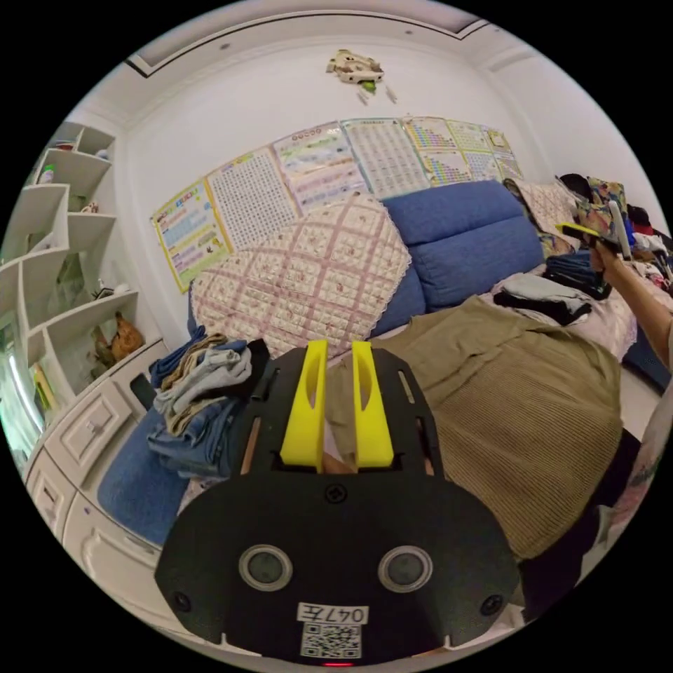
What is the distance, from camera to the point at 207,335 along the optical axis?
82.8 cm

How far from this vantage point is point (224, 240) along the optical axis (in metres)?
1.361

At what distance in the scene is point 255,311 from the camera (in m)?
1.039

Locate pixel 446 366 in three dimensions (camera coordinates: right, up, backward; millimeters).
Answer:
(424, -93, -718)

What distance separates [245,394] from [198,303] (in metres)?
0.791

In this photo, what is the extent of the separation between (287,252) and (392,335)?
74.7 cm

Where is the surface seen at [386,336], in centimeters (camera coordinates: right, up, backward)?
(26.0, 4.2, -108.2)

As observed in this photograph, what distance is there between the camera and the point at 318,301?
1.016m

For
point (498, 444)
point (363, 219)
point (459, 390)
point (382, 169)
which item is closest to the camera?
point (498, 444)

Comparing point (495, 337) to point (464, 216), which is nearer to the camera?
point (495, 337)

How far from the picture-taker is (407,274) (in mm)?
1072

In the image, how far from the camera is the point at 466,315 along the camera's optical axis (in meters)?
0.959

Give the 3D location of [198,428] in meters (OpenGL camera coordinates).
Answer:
(-0.417, -0.249, -0.456)

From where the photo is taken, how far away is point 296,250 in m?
1.007

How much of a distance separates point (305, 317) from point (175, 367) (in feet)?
2.180

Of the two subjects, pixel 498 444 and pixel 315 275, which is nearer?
pixel 498 444

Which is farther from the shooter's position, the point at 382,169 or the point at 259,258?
the point at 382,169

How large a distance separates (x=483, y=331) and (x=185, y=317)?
2.230 m

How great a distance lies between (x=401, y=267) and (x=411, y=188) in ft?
3.591

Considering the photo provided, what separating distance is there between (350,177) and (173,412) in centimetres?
197.1

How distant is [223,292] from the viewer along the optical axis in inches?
40.54

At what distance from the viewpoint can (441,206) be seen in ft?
3.457

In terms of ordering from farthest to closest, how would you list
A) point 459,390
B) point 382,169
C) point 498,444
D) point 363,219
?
point 382,169 > point 363,219 > point 459,390 > point 498,444
